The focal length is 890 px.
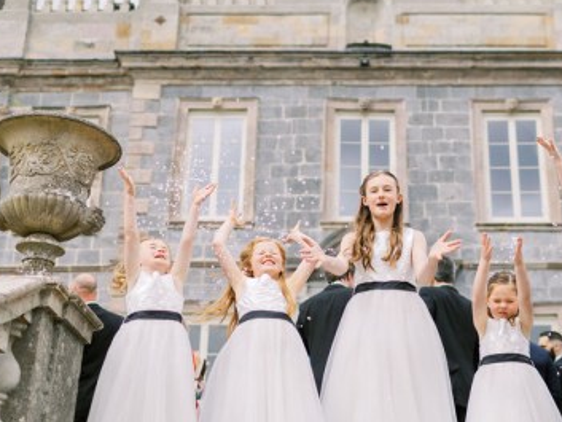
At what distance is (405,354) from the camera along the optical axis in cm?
476

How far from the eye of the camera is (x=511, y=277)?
5.51 m

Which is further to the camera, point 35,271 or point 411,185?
point 411,185

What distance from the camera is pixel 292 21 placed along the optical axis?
15.4 meters

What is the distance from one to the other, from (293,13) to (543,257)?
5.94 m

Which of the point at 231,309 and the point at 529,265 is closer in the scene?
the point at 231,309

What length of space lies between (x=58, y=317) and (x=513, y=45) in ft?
38.9

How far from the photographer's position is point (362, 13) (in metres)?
15.5

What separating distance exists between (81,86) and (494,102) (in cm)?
696

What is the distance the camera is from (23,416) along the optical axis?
4348mm

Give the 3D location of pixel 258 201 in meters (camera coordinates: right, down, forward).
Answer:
(-0.35, -0.15, 14.21)

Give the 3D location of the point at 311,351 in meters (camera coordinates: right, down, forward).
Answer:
(0.21, 0.95, 6.06)

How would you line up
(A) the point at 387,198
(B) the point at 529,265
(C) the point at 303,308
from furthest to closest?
(B) the point at 529,265
(C) the point at 303,308
(A) the point at 387,198

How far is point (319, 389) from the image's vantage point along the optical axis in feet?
19.5

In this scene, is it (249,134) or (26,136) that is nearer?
(26,136)

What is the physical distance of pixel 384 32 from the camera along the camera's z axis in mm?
15242

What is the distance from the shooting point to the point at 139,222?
14032mm

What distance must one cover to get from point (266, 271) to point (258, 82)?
32.5 feet

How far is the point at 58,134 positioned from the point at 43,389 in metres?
1.79

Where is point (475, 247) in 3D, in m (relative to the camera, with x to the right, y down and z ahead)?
(3.04, 0.57, 13.75)

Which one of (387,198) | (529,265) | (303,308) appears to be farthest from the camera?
(529,265)

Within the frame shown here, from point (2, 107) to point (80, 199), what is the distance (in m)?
10.5

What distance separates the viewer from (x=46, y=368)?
4599 millimetres
